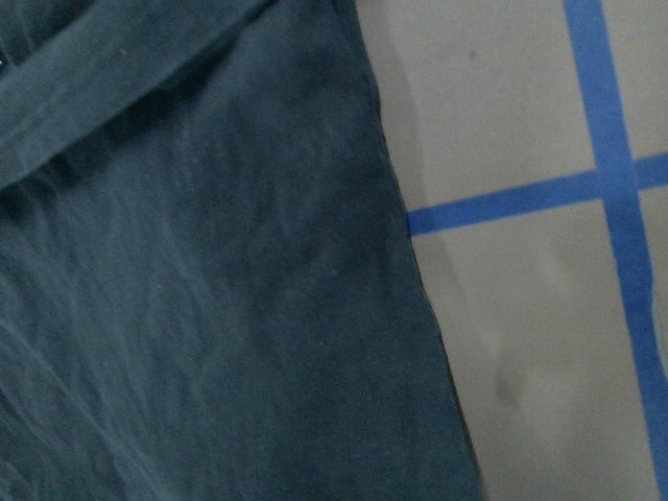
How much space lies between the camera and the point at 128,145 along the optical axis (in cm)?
22.1

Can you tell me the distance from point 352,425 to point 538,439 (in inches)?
2.92

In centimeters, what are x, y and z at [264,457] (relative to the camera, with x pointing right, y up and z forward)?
(-3.4, -10.0, 23.1)

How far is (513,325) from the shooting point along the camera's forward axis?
6.94 inches

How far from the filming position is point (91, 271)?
26.1 cm

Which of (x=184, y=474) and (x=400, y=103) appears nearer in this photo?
(x=400, y=103)

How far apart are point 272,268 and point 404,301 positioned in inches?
2.22

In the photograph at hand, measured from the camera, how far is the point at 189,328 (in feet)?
0.772

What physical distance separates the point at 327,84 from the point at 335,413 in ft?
0.447

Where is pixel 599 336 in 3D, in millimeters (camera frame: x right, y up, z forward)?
(90, -30, 165)

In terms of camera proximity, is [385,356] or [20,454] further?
[20,454]

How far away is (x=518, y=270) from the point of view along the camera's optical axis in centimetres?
17.1

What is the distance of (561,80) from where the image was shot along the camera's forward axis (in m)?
0.151

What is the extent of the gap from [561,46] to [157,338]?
0.718 ft

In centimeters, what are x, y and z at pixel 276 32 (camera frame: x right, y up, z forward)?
(-2.1, 7.8, 17.5)

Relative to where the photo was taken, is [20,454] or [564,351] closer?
[564,351]

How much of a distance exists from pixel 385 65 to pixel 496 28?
0.039 metres

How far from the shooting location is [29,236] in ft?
0.911

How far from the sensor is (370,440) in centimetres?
20.7

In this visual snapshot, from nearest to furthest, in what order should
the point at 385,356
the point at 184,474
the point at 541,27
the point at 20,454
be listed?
the point at 541,27
the point at 385,356
the point at 184,474
the point at 20,454

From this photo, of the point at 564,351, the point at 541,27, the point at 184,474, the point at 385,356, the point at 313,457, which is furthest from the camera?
the point at 184,474

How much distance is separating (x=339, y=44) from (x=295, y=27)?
1.7 cm

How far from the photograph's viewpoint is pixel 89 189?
0.243 m
